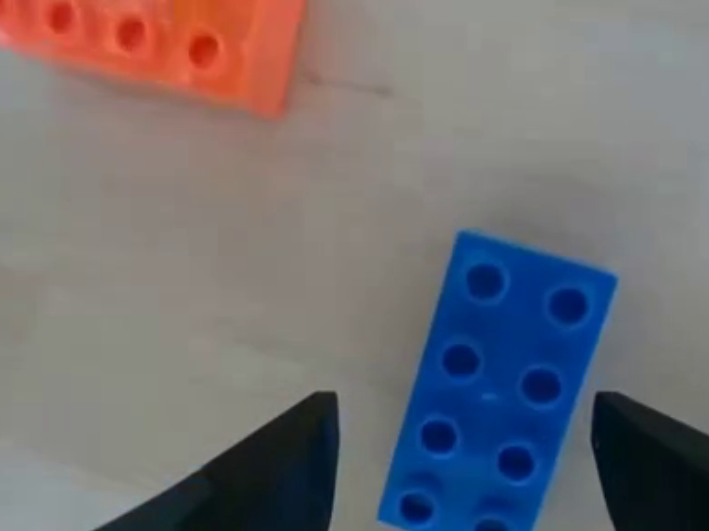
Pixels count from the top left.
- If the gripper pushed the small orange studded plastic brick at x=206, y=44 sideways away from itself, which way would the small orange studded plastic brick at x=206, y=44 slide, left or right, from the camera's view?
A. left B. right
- A. left
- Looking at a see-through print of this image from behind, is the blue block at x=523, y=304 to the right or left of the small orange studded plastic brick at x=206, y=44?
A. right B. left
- B. left
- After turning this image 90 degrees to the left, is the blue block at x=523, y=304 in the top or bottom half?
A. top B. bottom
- A. top
